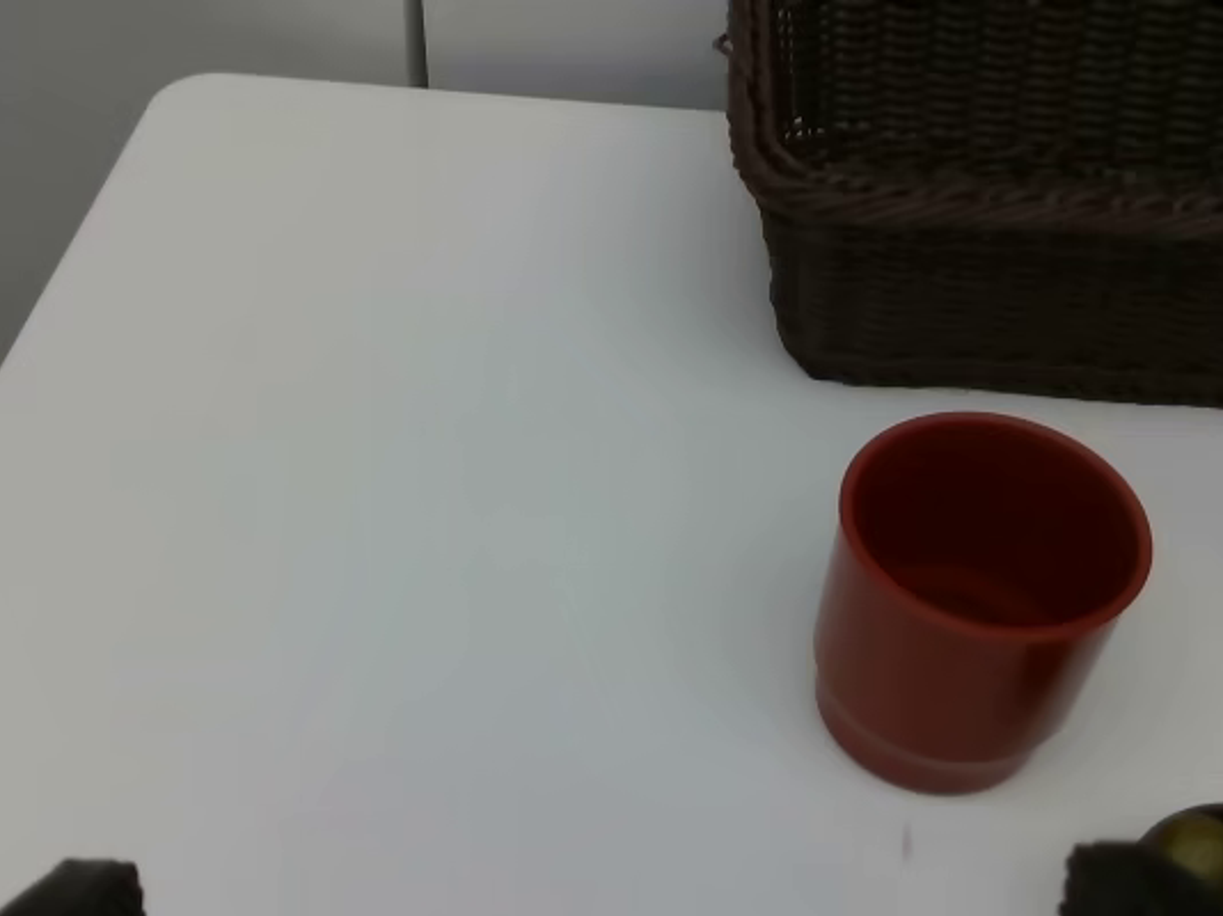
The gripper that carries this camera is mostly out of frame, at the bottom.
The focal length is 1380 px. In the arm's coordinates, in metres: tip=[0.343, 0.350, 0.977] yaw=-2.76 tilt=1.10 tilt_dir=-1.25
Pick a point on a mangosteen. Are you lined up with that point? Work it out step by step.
Mangosteen: at (1219, 850)
Going straight down, the gripper lands: below the picture
Offset right in the picture ≈ 0.180 m
Offset up in the picture ≈ 0.109 m
Picture right, in the arm's axes = (cos(yaw), sin(yaw)) = (cos(-2.76), sin(-2.76)) = (-0.928, -0.372)
Picture up, in the arm's axes = (-sin(yaw), cos(yaw)) = (0.372, -0.928)
Move = offset right · picture right + offset up · picture up = 0.180 · (-0.928, -0.372) + 0.109 · (0.372, -0.928) = (-0.126, -0.168) m
New position = tip + move = (0.343, 0.350) + (-0.126, -0.168) = (0.217, 0.182) m
Length of the move = √((-0.126)² + (-0.168)²) = 0.210 m
Lined up (within 0.02 m)? 0.210 ≥ 0.02, so no
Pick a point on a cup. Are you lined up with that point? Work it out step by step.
Cup: at (983, 596)
Going straight down, the gripper lands: below the picture
Offset right in the picture ≈ 0.155 m
Offset up in the picture ≈ 0.212 m
Picture right, in the arm's axes = (cos(yaw), sin(yaw)) = (cos(-2.76), sin(-2.76)) = (-0.928, -0.372)
Picture up, in the arm's axes = (-sin(yaw), cos(yaw)) = (0.372, -0.928)
Move = offset right · picture right + offset up · picture up = 0.155 · (-0.928, -0.372) + 0.212 · (0.372, -0.928) = (-0.065, -0.254) m
New position = tip + move = (0.343, 0.350) + (-0.065, -0.254) = (0.278, 0.096) m
Length of the move = √((-0.065)² + (-0.254)²) = 0.262 m
Lined up (within 0.02 m)? 0.262 ≥ 0.02, so no
